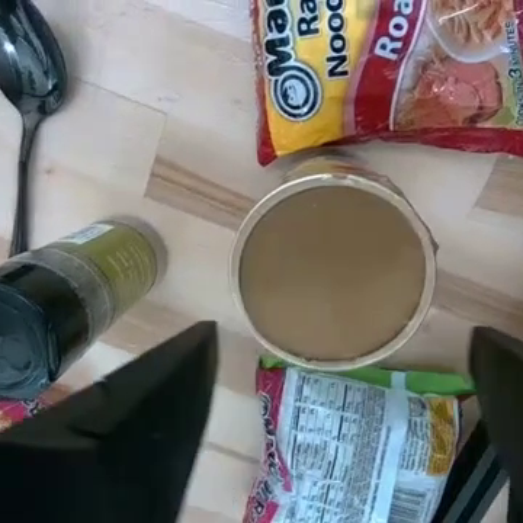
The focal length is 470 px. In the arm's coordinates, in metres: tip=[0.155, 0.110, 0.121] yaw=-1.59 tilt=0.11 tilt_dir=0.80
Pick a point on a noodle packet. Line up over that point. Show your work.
Noodle packet: at (397, 73)
Where the gripper would land: (347, 300)
Error right in the picture ≈ 0.018 m
Error up in the picture ≈ 0.067 m
Picture right, in the arm's axes = (cos(yaw), sin(yaw)) = (cos(-1.59), sin(-1.59)) = (-0.019, -1.000)
Picture up, in the arm's axes = (-sin(yaw), cos(yaw)) = (1.000, -0.019)
Move = error right · picture right + error up · picture up = 0.018 · (-0.019, -1.000) + 0.067 · (1.000, -0.019) = (0.067, -0.019) m
Goal = tip + move = (0.155, 0.110) + (0.067, -0.019) = (0.222, 0.091) m
Distance to move = √(0.067² + (-0.019)²) = 0.070 m
Lined up already (within 0.02 m)? 0.070 ≥ 0.02, so no
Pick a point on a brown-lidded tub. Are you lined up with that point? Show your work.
Brown-lidded tub: at (334, 276)
Where the gripper would land: (347, 300)
Error right in the picture ≈ -0.004 m
Error up in the picture ≈ 0.007 m
Picture right, in the arm's axes = (cos(yaw), sin(yaw)) = (cos(-1.59), sin(-1.59)) = (-0.019, -1.000)
Picture up, in the arm's axes = (-sin(yaw), cos(yaw)) = (1.000, -0.019)
Move = error right · picture right + error up · picture up = -0.004 · (-0.019, -1.000) + 0.007 · (1.000, -0.019) = (0.007, 0.004) m
Goal = tip + move = (0.155, 0.110) + (0.007, 0.004) = (0.162, 0.114) m
Distance to move = √(0.007² + 0.004²) = 0.008 m
Lined up (within 0.02 m)? 0.008 < 0.02, so yes
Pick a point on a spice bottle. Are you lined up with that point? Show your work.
Spice bottle: at (34, 311)
Where the gripper would land: (347, 300)
Error right in the picture ≈ -0.099 m
Error up in the picture ≈ -0.009 m
Picture right, in the arm's axes = (cos(yaw), sin(yaw)) = (cos(-1.59), sin(-1.59)) = (-0.019, -1.000)
Picture up, in the arm's axes = (-sin(yaw), cos(yaw)) = (1.000, -0.019)
Move = error right · picture right + error up · picture up = -0.099 · (-0.019, -1.000) + (-0.009) · (1.000, -0.019) = (-0.007, 0.099) m
Goal = tip + move = (0.155, 0.110) + (-0.007, 0.099) = (0.148, 0.209) m
Distance to move = √((-0.007)² + 0.099²) = 0.099 m
Lined up (within 0.02 m)? 0.099 ≥ 0.02, so no
